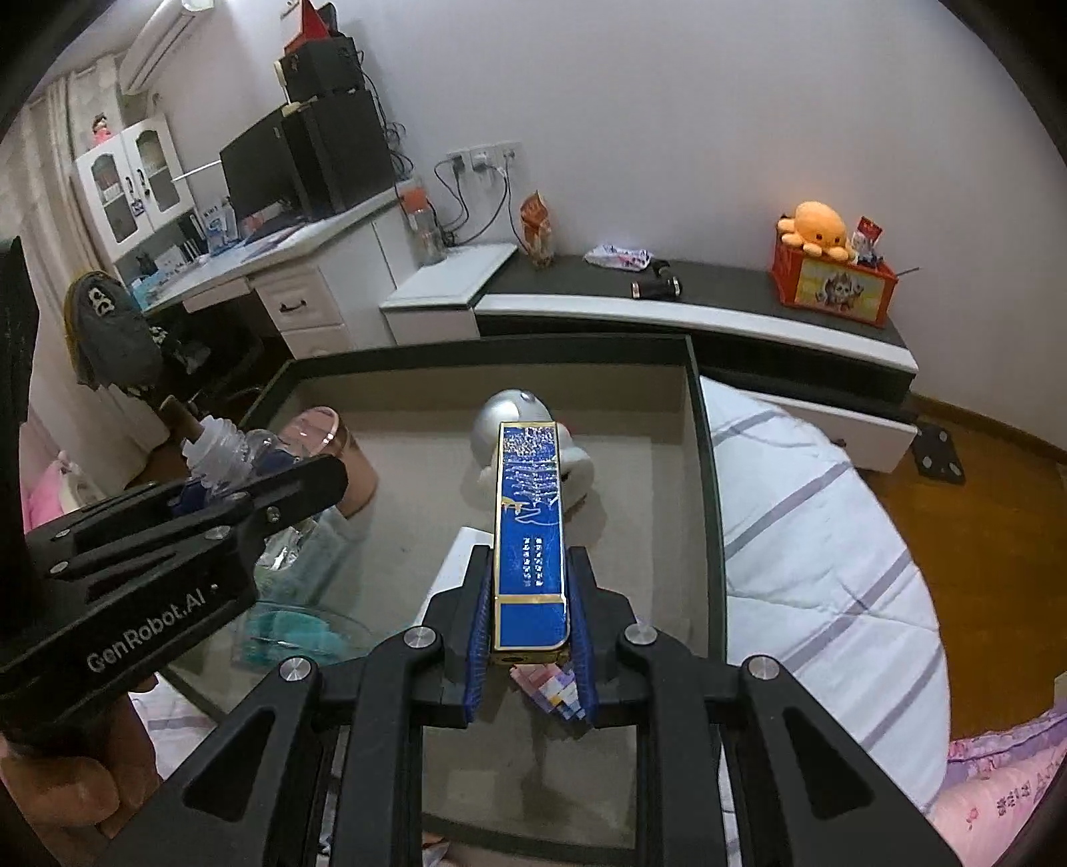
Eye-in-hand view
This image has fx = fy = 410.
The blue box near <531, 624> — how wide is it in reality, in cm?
1.8 cm

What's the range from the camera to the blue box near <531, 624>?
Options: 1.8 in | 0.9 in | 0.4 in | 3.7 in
3.7 in

